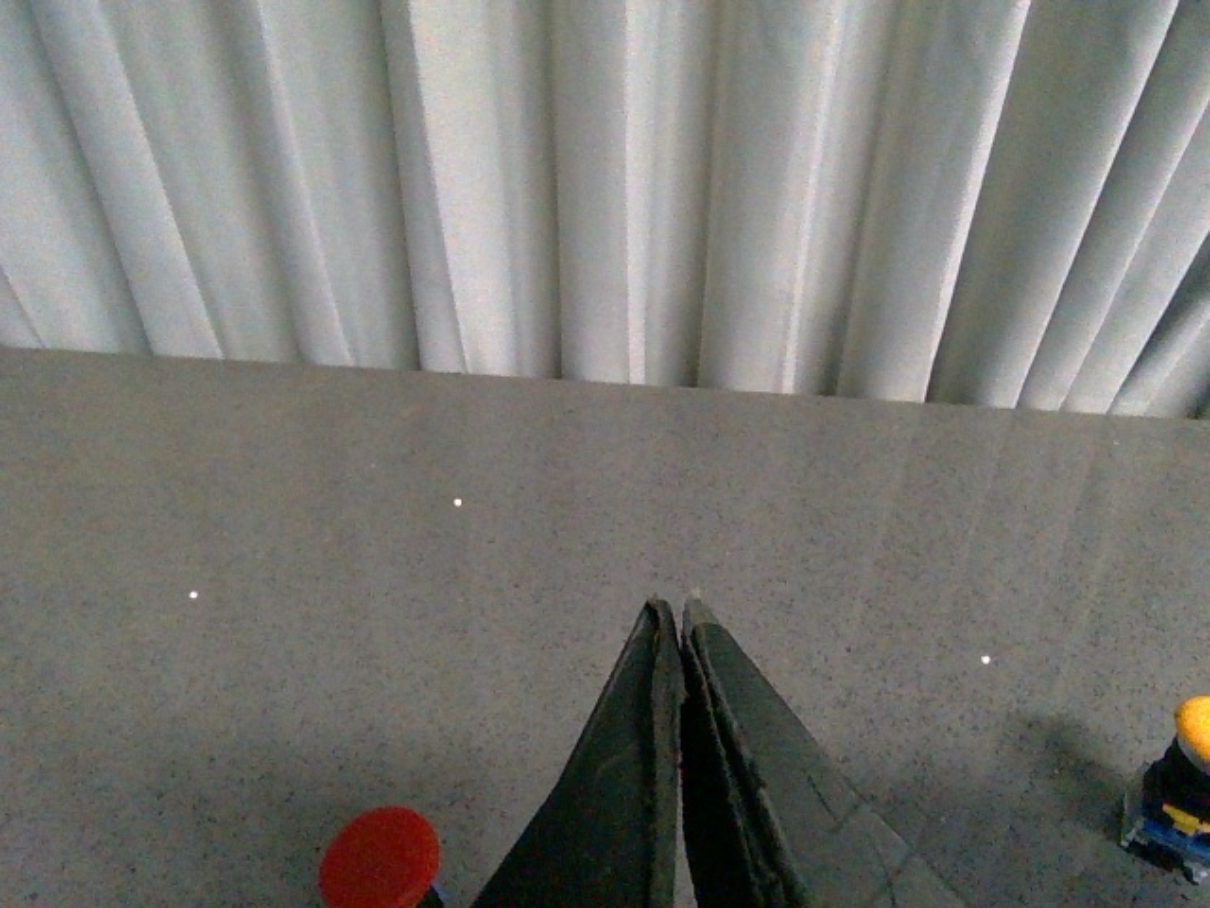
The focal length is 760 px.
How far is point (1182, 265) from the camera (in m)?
0.58
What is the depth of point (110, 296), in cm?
69.3
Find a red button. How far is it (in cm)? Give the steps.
Position in the image: (379, 857)
Opposite edges: (324, 856), (439, 856)
Size in pixels = 439 - 324 = 115 px
Actual size ≈ 3.6 cm
Distance = focal length × actual size / size in pixels = 760 × 3.6 / 115 = 23.8 cm
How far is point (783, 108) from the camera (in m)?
0.55
